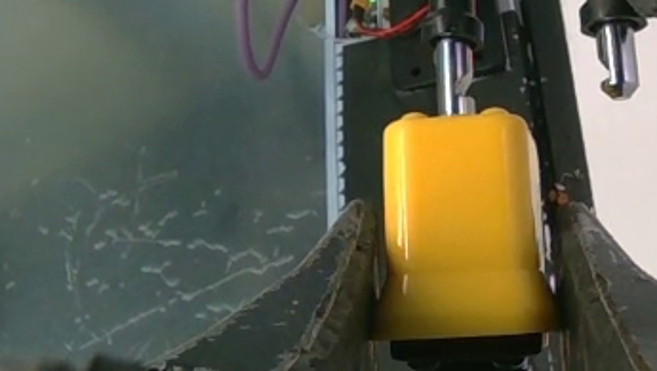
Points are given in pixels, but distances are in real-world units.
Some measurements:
What's the as-the-crow-flies distance from point (621, 219) to point (46, 261)? Write numbers in words.
=> thirty-seven centimetres
Which is the more faraway one, point (621, 219) or point (92, 292)?
=> point (92, 292)
Tell me how far into the scene point (71, 141) sits, measured from the camera. Write numbers in words.
=> sixty-one centimetres
What's the depth to point (101, 320)? Write numbers in words.
=> fifty-four centimetres
Report the point-to-point distance between point (92, 292) and point (132, 255). Write numbers in words.
=> three centimetres
Depth to point (138, 18), please. Write numbers in words.
=> sixty-four centimetres
